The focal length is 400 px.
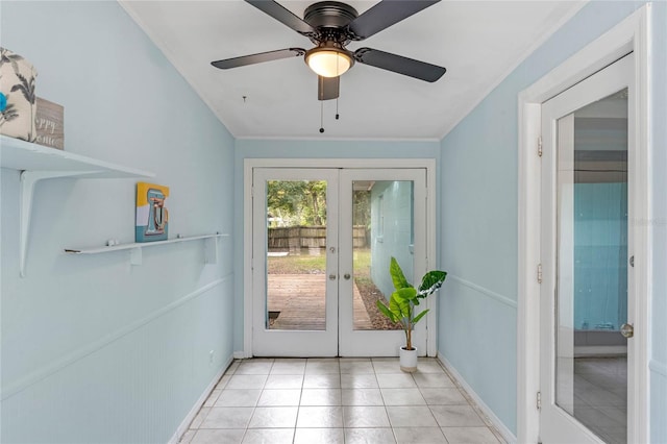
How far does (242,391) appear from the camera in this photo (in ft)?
10.8

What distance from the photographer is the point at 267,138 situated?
419 cm

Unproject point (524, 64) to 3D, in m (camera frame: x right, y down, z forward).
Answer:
(1.10, -0.91, 2.30)

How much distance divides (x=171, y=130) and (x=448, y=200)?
265cm

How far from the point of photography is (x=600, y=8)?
165 centimetres

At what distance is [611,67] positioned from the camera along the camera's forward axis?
1677mm

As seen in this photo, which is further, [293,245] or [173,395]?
[293,245]

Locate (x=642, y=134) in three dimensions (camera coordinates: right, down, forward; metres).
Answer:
(1.10, -0.31, 1.42)

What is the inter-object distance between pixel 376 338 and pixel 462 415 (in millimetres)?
1369

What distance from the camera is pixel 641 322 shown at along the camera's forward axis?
1.43 metres

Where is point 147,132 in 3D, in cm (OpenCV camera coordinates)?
(-97, -46, 207)

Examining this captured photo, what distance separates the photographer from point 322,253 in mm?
4203

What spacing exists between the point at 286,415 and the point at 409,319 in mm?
1509

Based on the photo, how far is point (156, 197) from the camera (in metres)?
2.13

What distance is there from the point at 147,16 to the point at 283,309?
3.00 metres

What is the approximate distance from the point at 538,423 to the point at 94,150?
2.66 metres

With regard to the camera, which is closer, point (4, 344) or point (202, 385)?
point (4, 344)

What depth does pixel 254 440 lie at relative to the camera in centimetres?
255

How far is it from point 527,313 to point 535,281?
0.18 metres

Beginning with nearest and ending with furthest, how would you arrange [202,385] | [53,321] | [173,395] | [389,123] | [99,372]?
[53,321] → [99,372] → [173,395] → [202,385] → [389,123]

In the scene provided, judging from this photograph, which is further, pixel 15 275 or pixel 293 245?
pixel 293 245

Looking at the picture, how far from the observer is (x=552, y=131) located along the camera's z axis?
7.00ft

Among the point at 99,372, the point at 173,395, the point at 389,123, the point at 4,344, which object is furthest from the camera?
the point at 389,123
